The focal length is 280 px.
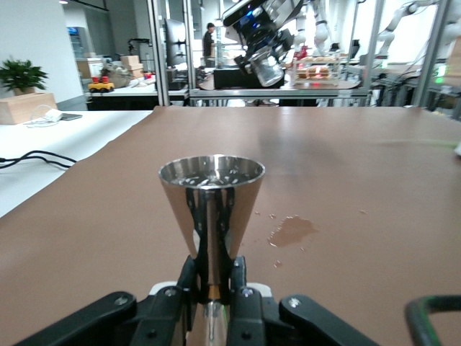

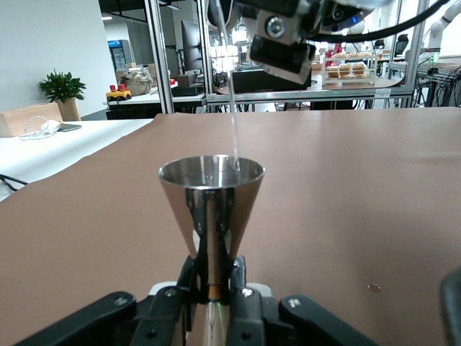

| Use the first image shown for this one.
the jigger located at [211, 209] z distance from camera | 0.104m |
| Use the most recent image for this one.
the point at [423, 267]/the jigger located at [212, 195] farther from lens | the point at [423, 267] |
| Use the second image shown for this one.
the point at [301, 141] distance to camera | 0.744m |
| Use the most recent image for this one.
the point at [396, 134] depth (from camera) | 0.740m |
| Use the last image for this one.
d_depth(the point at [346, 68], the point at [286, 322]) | 1.678m |
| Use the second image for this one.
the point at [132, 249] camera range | 0.366m |
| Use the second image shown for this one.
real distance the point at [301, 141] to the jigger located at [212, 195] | 0.677m |
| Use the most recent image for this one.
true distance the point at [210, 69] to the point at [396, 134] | 1.285m |
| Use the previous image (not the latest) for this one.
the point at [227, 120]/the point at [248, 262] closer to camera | the point at [248, 262] |
